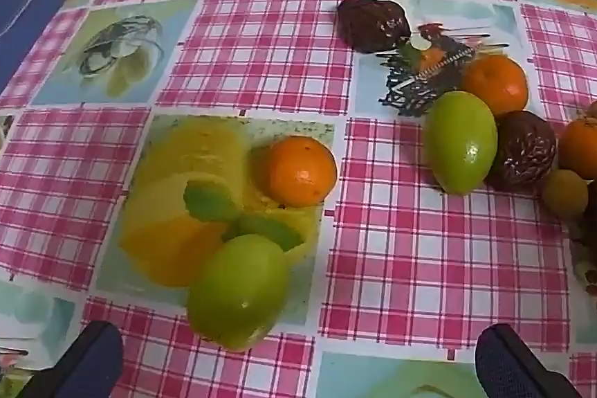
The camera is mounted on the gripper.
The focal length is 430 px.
Operator: Which side of the orange at <301, 172> is the green fruit at <459, 128> on in the image, left or right?
Options: right | left
Robot: right
Operator: Is the orange at <301, 172> narrow enough to fit in a gripper that opens to 2 in?
Options: No | Yes
Robot: Yes
